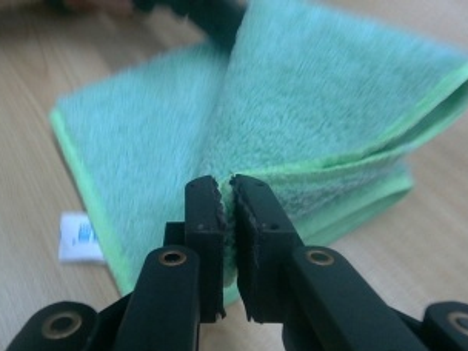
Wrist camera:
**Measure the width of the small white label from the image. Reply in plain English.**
The width across the small white label works out to 0.016 meters.

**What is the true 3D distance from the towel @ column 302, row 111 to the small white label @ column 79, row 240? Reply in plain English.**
The distance of the towel @ column 302, row 111 from the small white label @ column 79, row 240 is about 0.111 meters.

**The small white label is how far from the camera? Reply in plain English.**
From where the picture was taken, the small white label is about 0.148 meters away.

